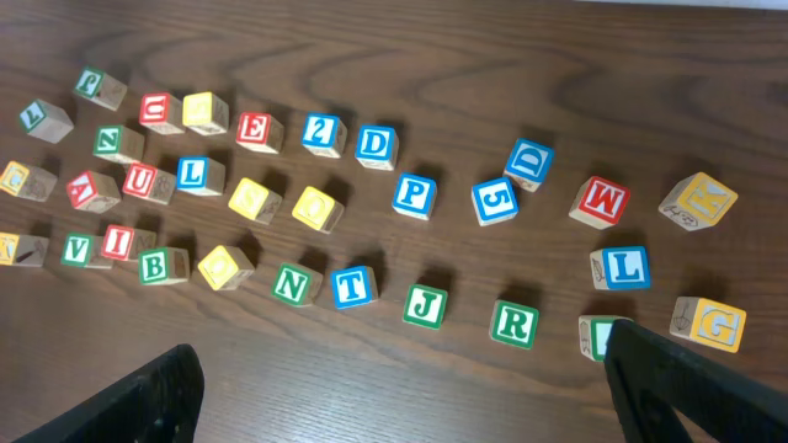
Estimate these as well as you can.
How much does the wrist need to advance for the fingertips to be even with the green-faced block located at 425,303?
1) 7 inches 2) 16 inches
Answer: 1
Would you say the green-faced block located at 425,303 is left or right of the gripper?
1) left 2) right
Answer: 2
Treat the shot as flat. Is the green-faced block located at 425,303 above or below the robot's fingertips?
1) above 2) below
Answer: 1
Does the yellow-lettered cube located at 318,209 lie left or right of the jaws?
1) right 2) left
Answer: 2
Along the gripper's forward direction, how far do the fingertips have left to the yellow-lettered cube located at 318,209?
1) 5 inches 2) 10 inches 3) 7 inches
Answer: 2
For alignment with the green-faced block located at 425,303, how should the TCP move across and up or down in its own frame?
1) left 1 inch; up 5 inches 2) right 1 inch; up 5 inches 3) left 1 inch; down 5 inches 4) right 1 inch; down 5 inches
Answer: 4
